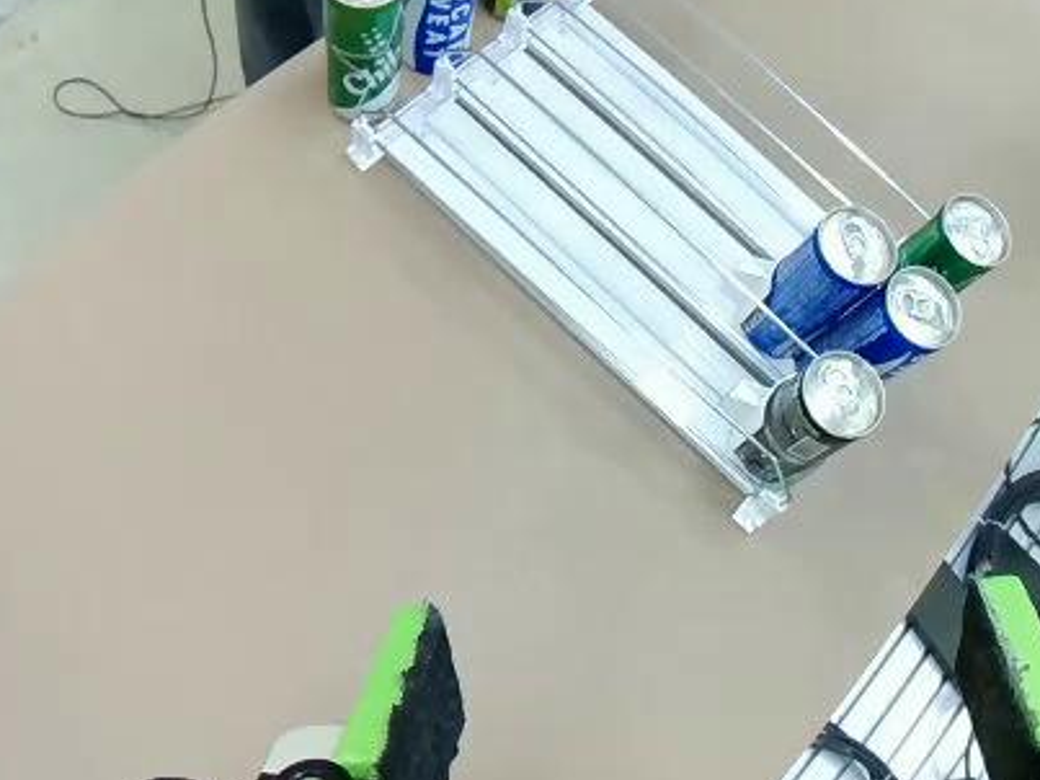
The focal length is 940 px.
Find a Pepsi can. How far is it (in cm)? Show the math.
Location: (847, 254)
Edges: (789, 253), (845, 310)
Apparent size = sqrt((845 - 789)**2 + (310 - 253)**2) = 80 px
Real size ~ 4.9 cm
Depth = focal length * real size / apparent size = 940 * 4.9 / 80 = 57.6 cm
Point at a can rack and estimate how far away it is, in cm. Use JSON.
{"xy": [641, 207], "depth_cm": 66.4}
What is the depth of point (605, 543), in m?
0.585
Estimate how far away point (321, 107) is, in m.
0.628
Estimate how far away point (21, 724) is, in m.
0.449
